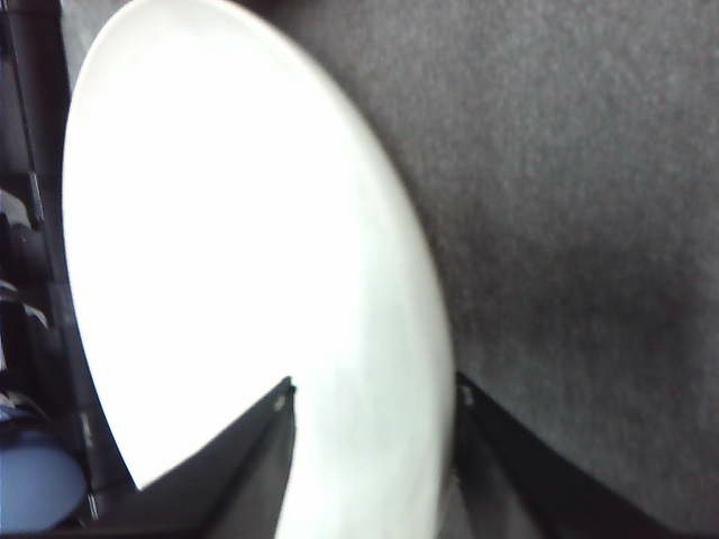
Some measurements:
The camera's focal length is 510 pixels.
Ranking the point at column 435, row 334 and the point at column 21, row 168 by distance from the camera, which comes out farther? the point at column 21, row 168
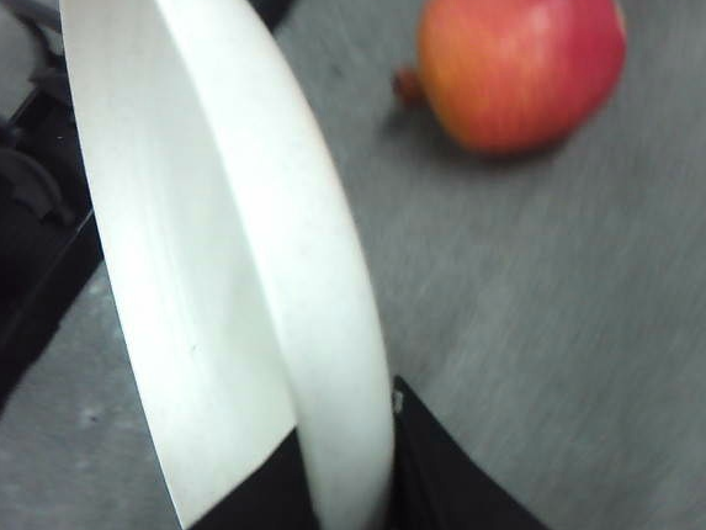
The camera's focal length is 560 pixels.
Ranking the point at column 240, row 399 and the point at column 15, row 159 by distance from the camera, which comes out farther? the point at column 15, row 159
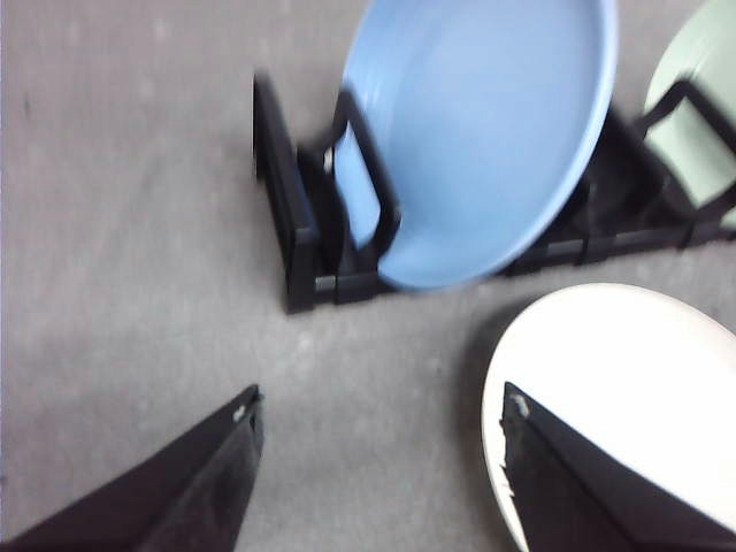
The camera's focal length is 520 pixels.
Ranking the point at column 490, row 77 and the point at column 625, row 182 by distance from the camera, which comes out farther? the point at column 625, row 182
